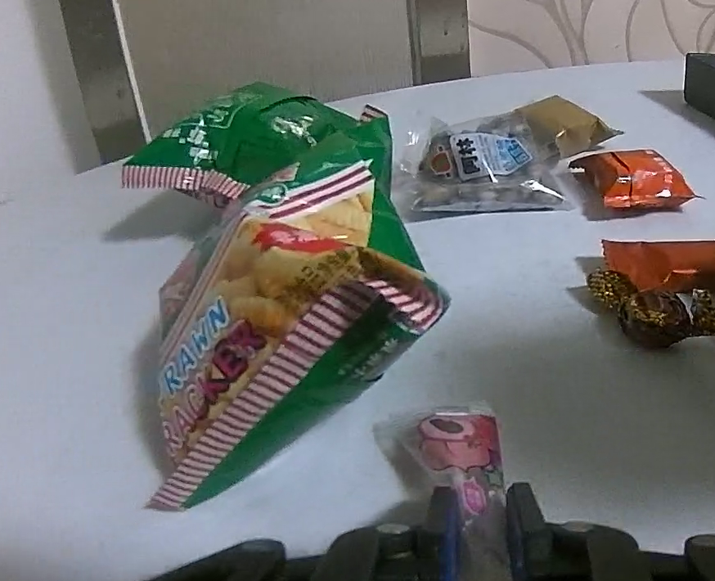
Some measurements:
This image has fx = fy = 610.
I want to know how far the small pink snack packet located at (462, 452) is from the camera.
Roughly 165 millimeters.
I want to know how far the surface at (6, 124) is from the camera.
Roughly 582 millimeters.
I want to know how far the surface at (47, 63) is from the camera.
Roughly 560 millimeters.
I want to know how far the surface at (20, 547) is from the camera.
Roughly 182 millimeters.
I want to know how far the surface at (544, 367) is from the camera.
Roughly 213 millimeters.
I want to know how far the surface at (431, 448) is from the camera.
Roughly 173 millimeters.
